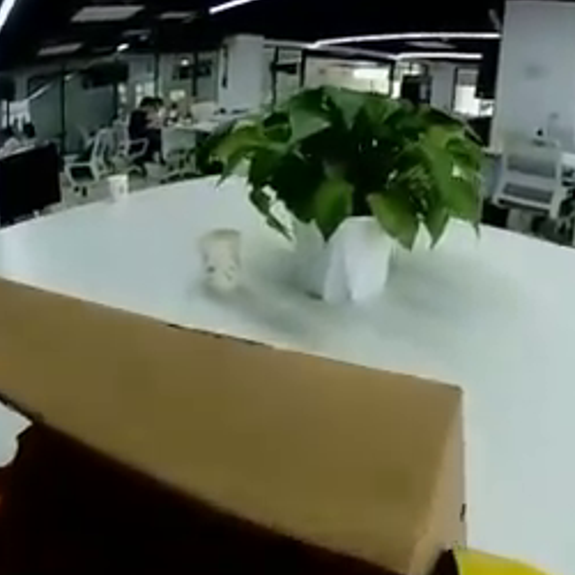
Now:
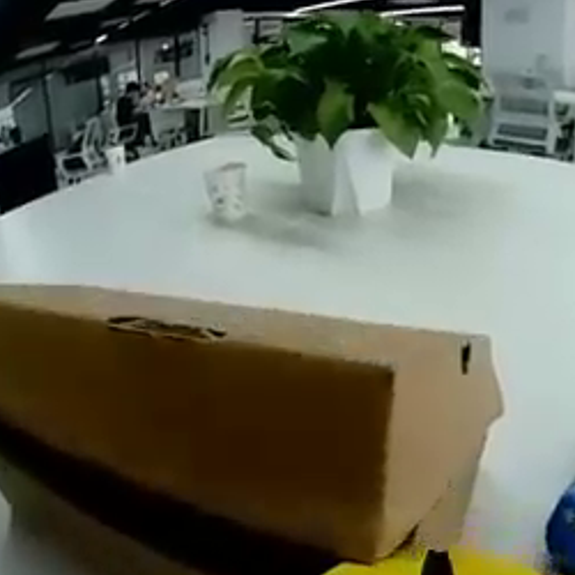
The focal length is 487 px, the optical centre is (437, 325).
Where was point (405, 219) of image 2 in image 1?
[397, 312]
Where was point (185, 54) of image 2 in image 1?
[203, 72]
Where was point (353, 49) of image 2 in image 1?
[359, 130]
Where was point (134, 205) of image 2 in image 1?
[131, 245]
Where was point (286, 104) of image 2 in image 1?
[284, 184]
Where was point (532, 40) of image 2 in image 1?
[546, 97]
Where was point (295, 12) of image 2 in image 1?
[315, 44]
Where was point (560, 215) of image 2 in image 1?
[555, 317]
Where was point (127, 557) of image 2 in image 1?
out of view
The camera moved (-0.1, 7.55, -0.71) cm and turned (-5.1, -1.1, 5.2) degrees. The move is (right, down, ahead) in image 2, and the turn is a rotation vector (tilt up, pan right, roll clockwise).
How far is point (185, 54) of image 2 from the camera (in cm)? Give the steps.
Match in image 1: (203, 72)
Lens distortion: too large to triangulate
Estimated depth: about 521.4 cm
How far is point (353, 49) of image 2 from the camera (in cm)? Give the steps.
Match in image 1: (359, 130)
Lens distortion: too large to triangulate
Estimated depth: about 54.7 cm
